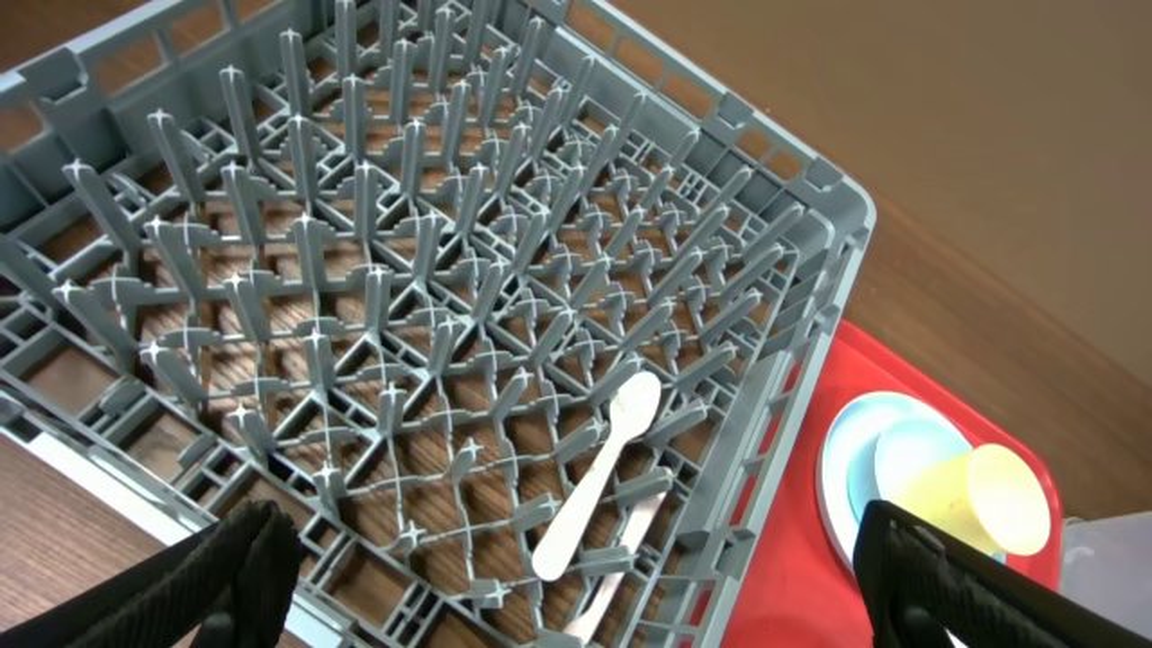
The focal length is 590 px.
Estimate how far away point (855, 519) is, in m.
0.461
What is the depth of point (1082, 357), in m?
0.661
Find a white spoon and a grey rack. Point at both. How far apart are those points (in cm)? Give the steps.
White spoon: at (634, 405), depth ≈ 41.6 cm
Grey rack: at (393, 198), depth ≈ 45.0 cm
Offset across the image ≈ 23.9 cm
Depth offset = 45.0 − 41.6 = 3.4 cm
Straight-line distance = √(offset across the image² + depth offset²) = √(23.9² + 3.4²) = 24.1 cm
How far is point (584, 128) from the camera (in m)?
0.548
